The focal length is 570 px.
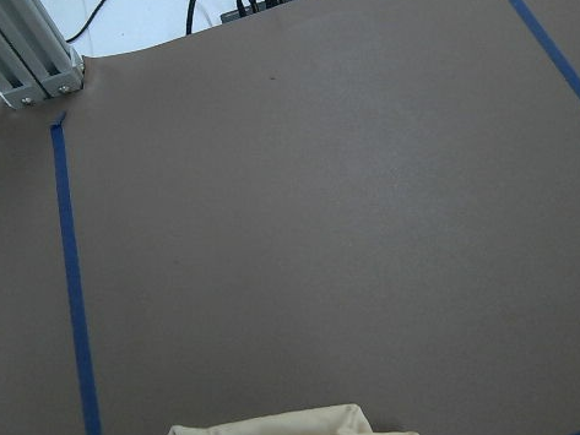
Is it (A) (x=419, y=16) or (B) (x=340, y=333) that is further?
(A) (x=419, y=16)

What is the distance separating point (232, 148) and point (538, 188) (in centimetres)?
22.4

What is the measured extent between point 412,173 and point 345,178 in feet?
0.159

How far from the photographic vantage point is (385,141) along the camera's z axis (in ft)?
1.399

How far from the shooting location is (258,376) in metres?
0.358

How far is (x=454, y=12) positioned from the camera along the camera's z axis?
477 mm

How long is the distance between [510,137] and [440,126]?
0.164 feet

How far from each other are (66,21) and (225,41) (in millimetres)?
305

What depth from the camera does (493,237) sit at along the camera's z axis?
0.381 m

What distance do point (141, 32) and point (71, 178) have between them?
0.286 meters

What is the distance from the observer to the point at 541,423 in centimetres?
32.5

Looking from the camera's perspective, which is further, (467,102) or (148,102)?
(148,102)

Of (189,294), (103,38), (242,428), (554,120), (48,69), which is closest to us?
(242,428)

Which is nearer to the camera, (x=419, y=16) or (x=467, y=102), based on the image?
(x=467, y=102)

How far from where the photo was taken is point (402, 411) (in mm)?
338

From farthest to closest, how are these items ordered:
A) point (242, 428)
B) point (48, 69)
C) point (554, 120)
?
1. point (48, 69)
2. point (554, 120)
3. point (242, 428)

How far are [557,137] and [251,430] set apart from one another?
291 millimetres

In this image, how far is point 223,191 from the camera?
16.68 inches

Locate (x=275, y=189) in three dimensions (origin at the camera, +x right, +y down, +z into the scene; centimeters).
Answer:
(-1.1, -2.1, 41.9)

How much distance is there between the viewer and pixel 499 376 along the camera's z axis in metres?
0.340

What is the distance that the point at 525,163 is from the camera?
40.3 cm

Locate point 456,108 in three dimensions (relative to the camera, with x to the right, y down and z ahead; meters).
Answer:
(0.127, -0.083, 0.432)

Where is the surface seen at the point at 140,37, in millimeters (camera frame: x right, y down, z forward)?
(-176, -212, 660)
